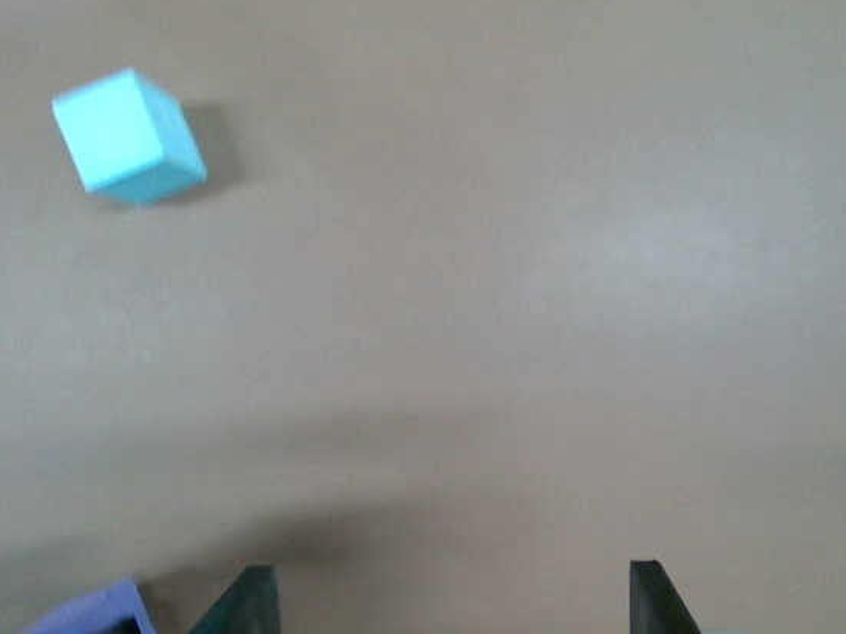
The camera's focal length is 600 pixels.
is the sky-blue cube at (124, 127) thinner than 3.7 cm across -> No.
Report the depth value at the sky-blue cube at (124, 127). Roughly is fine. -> 39 cm.
